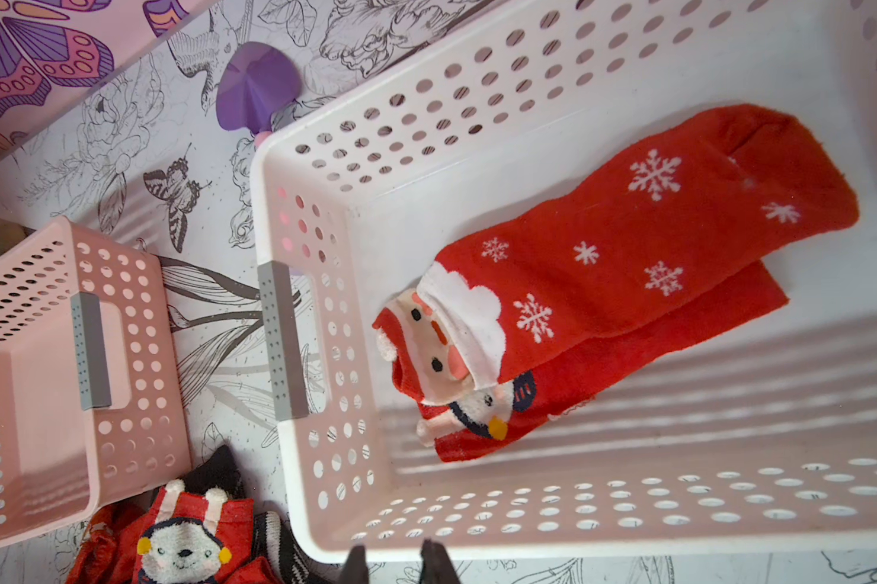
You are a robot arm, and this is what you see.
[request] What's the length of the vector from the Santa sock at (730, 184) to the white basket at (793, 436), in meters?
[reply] About 0.111 m, straight-line.
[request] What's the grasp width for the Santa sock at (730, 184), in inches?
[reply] 2.9 in, roughly.
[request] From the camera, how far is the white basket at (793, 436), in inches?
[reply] I'd estimate 7.2 in.
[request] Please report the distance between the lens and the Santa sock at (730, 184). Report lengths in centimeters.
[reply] 17.3 cm from the camera.
